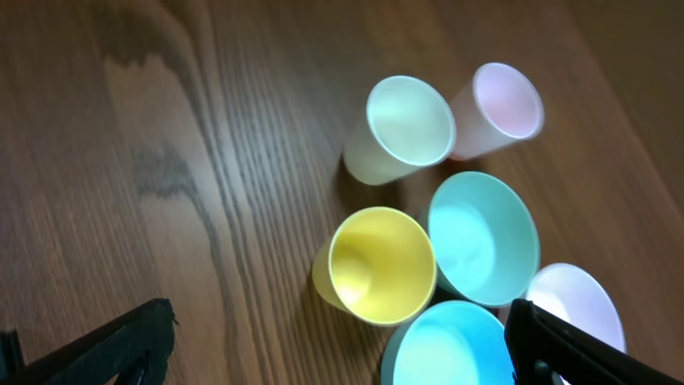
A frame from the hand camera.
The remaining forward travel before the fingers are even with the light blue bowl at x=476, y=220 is 24.6cm.
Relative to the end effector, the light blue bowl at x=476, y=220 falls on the right.
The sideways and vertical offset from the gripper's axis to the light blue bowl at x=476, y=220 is 14.1cm to the right and 11.5cm down.
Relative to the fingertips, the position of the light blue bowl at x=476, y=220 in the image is higher.
